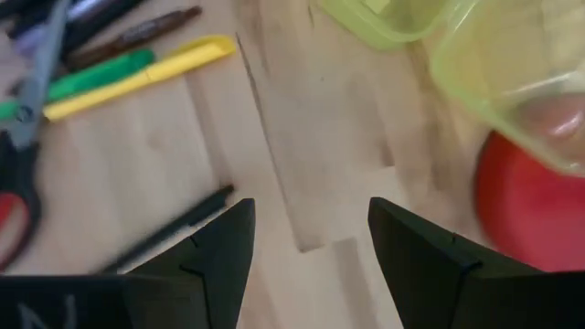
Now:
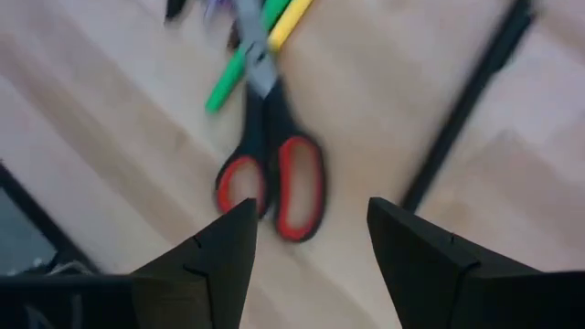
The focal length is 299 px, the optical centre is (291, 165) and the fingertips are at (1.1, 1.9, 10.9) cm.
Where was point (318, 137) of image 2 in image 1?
[45, 205]
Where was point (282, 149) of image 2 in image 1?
[3, 197]
